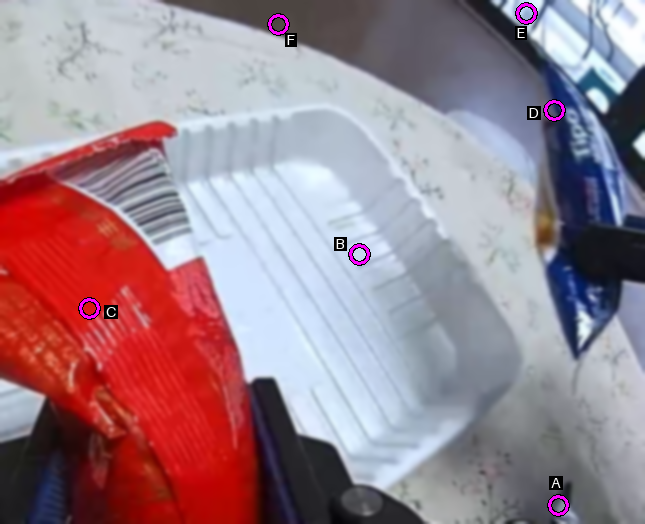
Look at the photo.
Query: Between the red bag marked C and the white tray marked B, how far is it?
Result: About 240 millimeters.
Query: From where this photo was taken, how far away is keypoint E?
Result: Maybe 2382 millimeters.
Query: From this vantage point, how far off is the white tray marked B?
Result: The camera is 315 millimeters from the white tray marked B.
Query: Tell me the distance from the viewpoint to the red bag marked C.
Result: Roughly 82 millimeters.
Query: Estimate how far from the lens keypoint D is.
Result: Around 202 millimeters.
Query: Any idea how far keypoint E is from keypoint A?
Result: Around 2625 millimeters, point to point.
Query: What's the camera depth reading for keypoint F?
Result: Close to 1394 millimeters.
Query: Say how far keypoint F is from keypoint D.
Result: Approximately 1335 millimeters.
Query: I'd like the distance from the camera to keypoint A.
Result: It's about 278 millimeters away.
